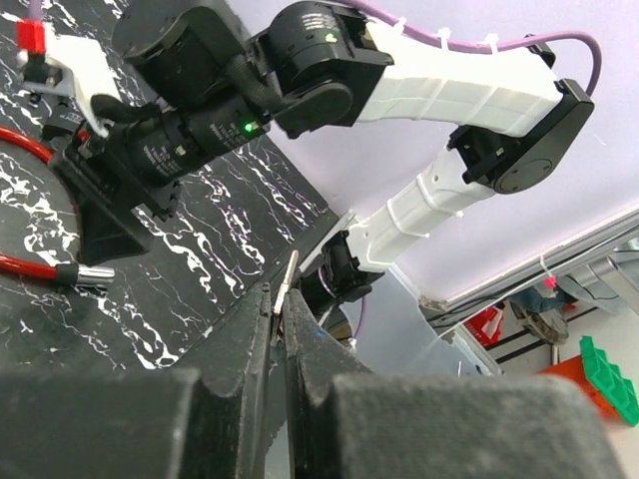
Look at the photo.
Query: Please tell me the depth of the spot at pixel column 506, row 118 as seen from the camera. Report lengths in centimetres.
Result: 38.3 cm
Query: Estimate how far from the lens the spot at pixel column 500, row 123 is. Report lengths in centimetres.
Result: 38.8 cm
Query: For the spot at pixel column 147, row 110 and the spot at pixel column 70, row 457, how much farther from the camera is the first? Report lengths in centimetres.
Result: 28.9 cm
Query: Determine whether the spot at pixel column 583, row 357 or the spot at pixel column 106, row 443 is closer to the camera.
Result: the spot at pixel column 106, row 443
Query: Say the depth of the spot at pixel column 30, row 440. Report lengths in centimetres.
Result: 2.8 cm
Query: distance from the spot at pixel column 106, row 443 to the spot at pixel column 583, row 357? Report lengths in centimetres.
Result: 310.2 cm
